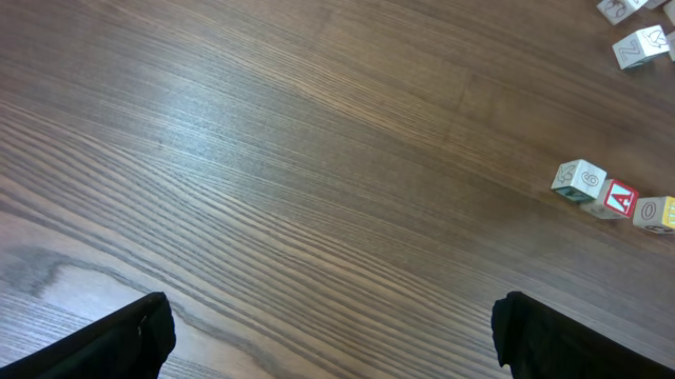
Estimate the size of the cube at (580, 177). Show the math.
True size ≈ 4.1 cm
Edge pixels: (569, 199), (588, 162)
Size in the image = √((588 − 569)² + (199 − 162)²) = 42 px
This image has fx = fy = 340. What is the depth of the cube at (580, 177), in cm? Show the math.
Depth = focal length × true size / size in the image = 340 × 4.1 / 42 = 33.2 cm
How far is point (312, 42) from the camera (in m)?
0.35
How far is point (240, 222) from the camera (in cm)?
32.5
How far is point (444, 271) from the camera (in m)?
0.33
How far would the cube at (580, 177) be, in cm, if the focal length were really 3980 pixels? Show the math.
Depth = focal length × true size / size in the image = 3980 × 4.1 / 42 = 388.5 cm
